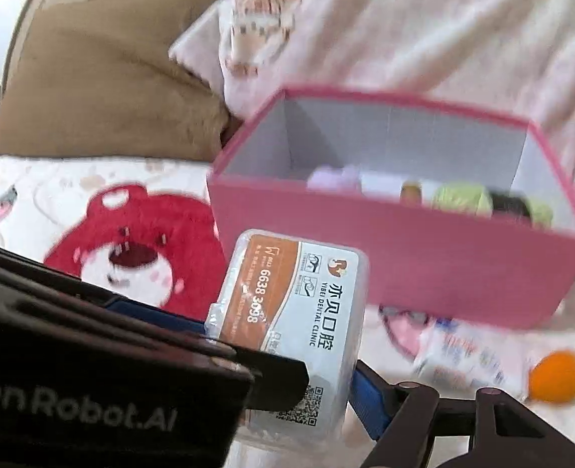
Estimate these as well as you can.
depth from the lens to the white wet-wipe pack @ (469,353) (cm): 23.3
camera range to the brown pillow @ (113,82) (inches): 19.6
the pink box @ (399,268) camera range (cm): 26.7
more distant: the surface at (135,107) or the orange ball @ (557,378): surface at (135,107)
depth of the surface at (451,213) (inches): 8.8
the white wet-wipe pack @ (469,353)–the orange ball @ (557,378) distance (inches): 2.9
